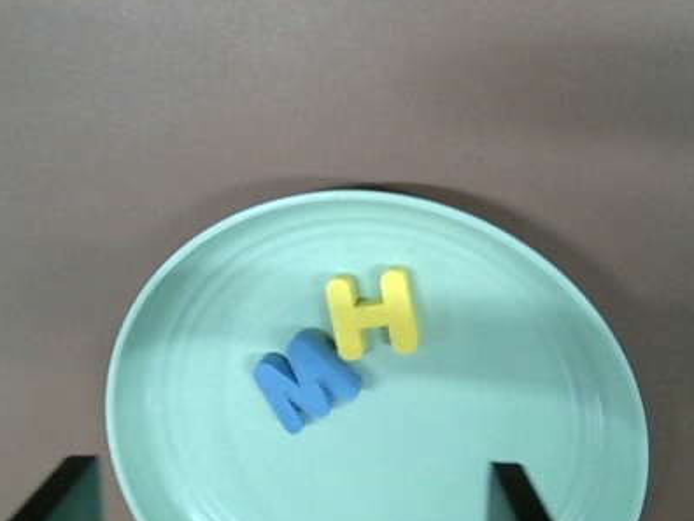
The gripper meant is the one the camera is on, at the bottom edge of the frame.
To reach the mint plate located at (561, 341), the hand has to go right.
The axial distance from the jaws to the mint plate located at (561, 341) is 77 millimetres.
